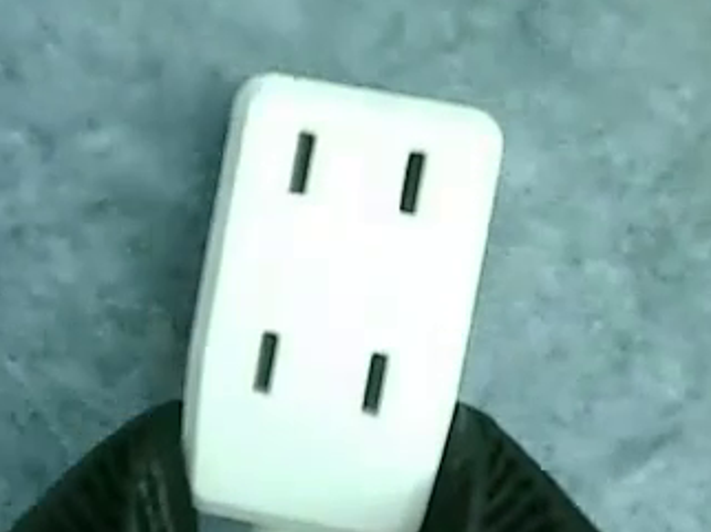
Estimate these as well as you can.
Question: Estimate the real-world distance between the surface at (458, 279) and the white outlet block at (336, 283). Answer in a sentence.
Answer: The 3D distance between the surface at (458, 279) and the white outlet block at (336, 283) comes to 14 millimeters.

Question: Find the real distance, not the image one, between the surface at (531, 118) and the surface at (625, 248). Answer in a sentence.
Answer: A straight line from the surface at (531, 118) to the surface at (625, 248) would be 24 millimeters long.

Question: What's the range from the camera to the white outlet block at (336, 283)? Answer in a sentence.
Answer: The depth at the white outlet block at (336, 283) is 112 millimeters.

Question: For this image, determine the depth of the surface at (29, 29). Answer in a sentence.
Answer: The estimated depth of the surface at (29, 29) from the camera is 123 millimeters.

